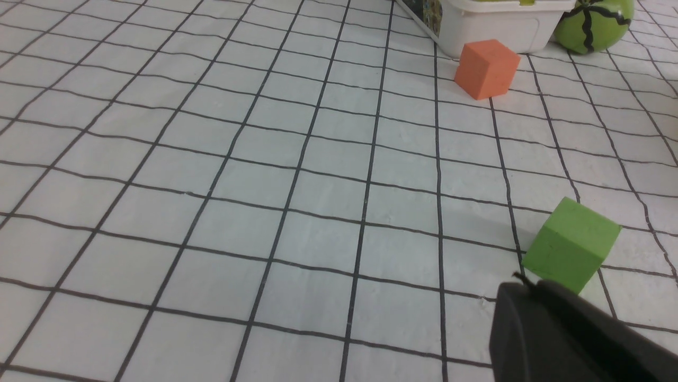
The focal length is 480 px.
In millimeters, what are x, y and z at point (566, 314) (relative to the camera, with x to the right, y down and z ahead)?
(46, 24, 99)

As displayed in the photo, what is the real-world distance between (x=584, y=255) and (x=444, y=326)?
8.5 cm

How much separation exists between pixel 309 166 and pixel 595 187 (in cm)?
21.4

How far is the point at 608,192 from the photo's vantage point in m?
0.359

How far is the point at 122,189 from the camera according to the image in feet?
0.987

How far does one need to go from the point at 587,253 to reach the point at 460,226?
7.8 cm

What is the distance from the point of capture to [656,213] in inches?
13.66

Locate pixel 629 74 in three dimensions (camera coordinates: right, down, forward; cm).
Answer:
(31.1, -13.4, 52.2)

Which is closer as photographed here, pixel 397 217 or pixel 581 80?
pixel 397 217

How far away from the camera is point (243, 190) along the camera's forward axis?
313mm

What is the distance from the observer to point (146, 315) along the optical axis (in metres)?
0.239

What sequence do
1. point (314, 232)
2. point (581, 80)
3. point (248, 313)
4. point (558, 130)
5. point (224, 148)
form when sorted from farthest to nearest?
point (581, 80) → point (558, 130) → point (224, 148) → point (314, 232) → point (248, 313)

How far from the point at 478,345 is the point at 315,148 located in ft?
0.588

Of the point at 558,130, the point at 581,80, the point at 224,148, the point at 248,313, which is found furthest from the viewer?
the point at 581,80

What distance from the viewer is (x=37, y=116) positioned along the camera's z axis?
0.345m

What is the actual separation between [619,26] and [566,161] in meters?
0.209

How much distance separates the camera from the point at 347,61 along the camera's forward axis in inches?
18.06

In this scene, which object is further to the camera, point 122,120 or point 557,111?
point 557,111

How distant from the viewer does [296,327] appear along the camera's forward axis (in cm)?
24.5

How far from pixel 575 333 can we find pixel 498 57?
361mm

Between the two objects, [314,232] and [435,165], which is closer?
[314,232]

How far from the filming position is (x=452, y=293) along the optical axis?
27.2cm

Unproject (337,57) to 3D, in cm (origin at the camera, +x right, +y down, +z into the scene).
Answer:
(-0.5, -13.6, 46.4)
